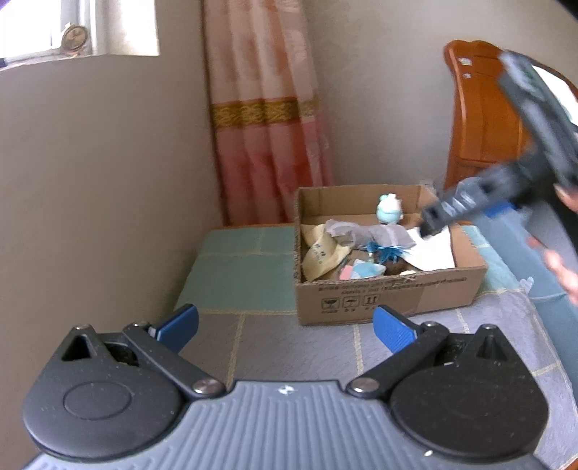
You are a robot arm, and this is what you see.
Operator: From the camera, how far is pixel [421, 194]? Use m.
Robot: 0.478 metres
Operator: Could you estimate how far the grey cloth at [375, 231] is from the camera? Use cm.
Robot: 41.5 centimetres
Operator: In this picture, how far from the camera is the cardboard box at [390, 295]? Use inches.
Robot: 11.6 inches
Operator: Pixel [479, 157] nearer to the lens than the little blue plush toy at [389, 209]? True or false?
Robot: false
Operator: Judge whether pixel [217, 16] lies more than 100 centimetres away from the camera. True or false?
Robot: false
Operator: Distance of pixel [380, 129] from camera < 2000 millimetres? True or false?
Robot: true
